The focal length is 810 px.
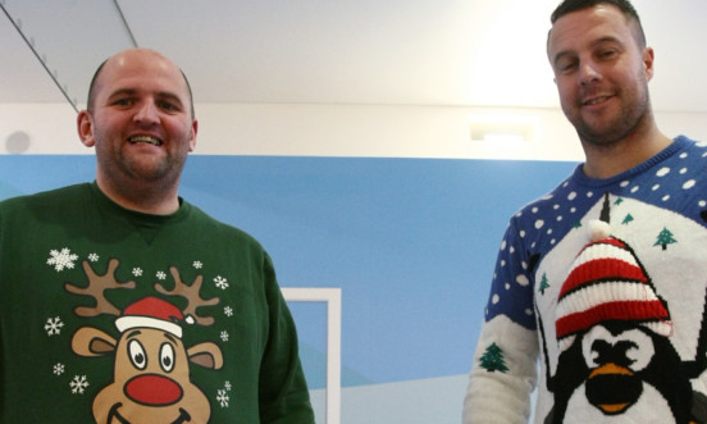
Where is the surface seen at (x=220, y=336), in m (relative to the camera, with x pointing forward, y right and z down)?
(1.44, -0.23, 0.22)

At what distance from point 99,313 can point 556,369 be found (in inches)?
30.2

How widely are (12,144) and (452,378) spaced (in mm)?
2298

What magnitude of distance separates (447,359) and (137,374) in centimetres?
232

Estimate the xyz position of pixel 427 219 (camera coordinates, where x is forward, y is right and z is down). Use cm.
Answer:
(373, 34, 4)

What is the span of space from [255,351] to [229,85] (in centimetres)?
259

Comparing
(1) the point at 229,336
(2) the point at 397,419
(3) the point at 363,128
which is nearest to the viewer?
(1) the point at 229,336

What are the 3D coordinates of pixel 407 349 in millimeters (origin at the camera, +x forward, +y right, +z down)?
(3491, 235, 591)

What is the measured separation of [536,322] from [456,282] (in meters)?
2.09

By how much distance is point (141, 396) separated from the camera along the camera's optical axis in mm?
1308

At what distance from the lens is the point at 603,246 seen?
1332 millimetres

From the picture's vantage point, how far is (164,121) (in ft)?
5.06

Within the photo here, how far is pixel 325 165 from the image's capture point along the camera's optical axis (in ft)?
12.6

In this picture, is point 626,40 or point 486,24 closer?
point 626,40

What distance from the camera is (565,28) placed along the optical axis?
1.52 m

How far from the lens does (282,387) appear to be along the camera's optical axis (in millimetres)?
1596

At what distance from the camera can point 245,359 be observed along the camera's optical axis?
4.80 ft

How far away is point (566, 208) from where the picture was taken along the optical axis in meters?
1.50

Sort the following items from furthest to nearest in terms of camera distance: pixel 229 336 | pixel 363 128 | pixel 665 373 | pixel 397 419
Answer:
pixel 363 128 → pixel 397 419 → pixel 229 336 → pixel 665 373

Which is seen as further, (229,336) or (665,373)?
(229,336)

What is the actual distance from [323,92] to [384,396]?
1.48 metres

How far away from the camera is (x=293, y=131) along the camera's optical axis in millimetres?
3980

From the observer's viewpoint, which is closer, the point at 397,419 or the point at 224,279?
the point at 224,279
